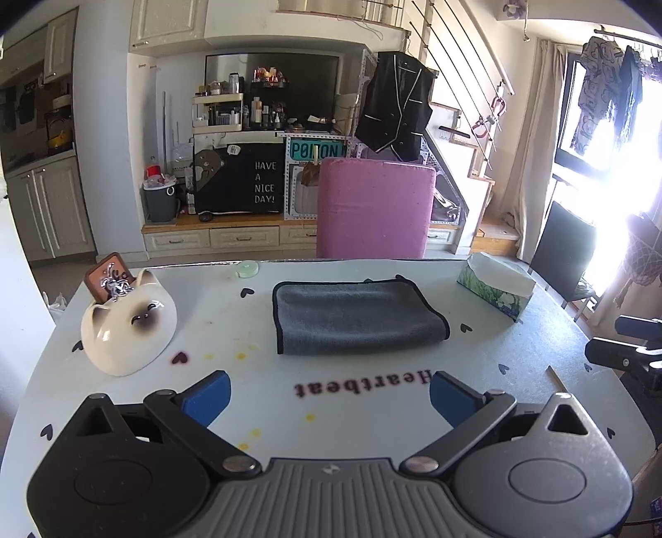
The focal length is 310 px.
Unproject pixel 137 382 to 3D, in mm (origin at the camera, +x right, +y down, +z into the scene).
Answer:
(-295, 124, 396)

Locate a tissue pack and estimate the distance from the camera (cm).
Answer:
[496,285], 60.7 cm

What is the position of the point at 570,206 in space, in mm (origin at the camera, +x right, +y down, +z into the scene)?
(2178, -862, 2060)

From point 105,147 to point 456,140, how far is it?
2390mm

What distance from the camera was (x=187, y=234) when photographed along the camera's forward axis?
193.4 centimetres

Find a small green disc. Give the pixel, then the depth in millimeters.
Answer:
(247, 269), 648 millimeters

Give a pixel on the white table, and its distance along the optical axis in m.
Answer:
(256, 397), 0.414 m

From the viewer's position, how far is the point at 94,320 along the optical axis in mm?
341

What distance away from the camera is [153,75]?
149.6 cm

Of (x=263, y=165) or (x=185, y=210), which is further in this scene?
(x=185, y=210)

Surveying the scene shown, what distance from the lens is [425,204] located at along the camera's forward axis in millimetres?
1910

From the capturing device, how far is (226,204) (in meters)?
1.97

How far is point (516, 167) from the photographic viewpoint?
243.9 cm

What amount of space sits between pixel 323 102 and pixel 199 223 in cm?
127.8

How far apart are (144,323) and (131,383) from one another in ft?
0.32

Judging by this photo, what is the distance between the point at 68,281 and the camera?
168.2cm

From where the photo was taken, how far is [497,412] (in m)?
0.08

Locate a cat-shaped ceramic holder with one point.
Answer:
(128, 323)

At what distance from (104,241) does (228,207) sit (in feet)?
3.26

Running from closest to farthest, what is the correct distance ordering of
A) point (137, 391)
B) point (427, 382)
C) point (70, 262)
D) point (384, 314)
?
point (137, 391)
point (427, 382)
point (384, 314)
point (70, 262)

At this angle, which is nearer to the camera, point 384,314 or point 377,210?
point 384,314
